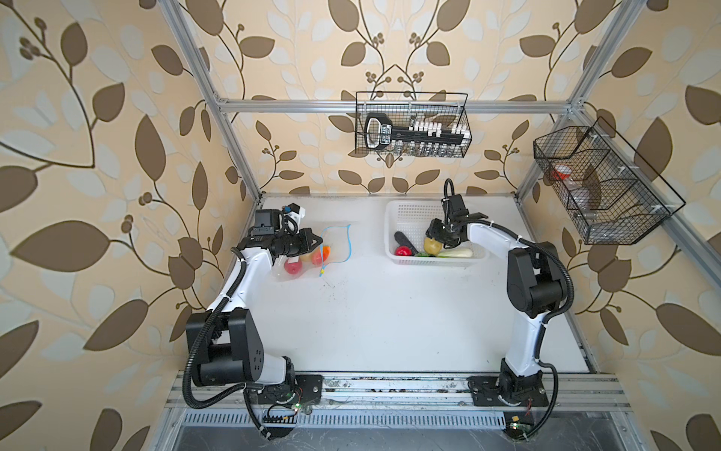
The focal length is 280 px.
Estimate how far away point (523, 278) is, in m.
0.537
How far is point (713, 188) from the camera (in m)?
0.556
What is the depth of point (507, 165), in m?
1.131
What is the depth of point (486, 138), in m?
1.041
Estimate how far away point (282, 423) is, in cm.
73.4
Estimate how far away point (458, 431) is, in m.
0.699
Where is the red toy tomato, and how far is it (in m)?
(403, 251), 0.970 m
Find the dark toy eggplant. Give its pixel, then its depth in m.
(402, 240), 1.026 m
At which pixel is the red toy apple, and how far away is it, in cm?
(293, 268), 94.9 cm
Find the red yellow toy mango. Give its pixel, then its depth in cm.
(321, 253), 84.7 cm
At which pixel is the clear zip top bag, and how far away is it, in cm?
(335, 247), 107.0 cm
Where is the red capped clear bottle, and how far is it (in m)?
(562, 171), 0.821 m
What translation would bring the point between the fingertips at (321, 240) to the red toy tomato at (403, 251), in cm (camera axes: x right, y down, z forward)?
26.7, 4.5, 11.4
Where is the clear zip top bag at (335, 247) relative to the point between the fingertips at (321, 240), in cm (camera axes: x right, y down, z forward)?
1.7, 4.1, 21.4
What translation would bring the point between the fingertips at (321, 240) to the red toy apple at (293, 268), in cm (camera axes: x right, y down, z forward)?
-11.2, 10.1, 9.3
